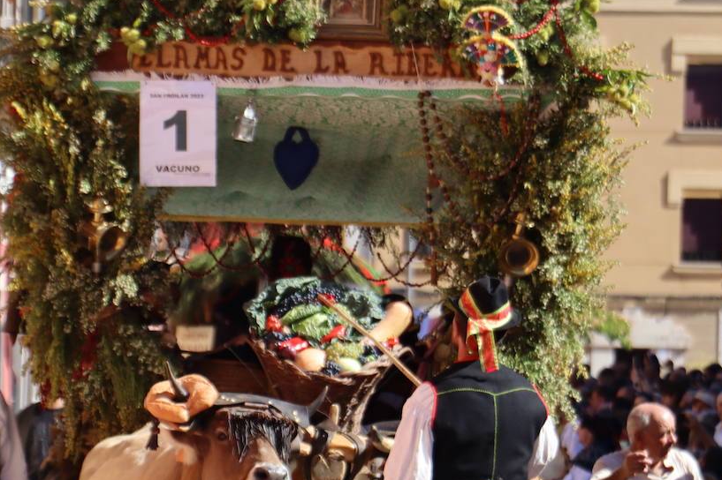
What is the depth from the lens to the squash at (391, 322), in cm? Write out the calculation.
Edge pixels: (406, 301), (380, 342)
Real size across the view ≈ 23.9 cm
Apparent size = √((406 - 380)² + (342 - 301)²) = 49 px
Focal length ≈ 3740 px
Depth = focal length × real size / apparent size = 3740 × 23.9 / 49 = 1824.2 cm
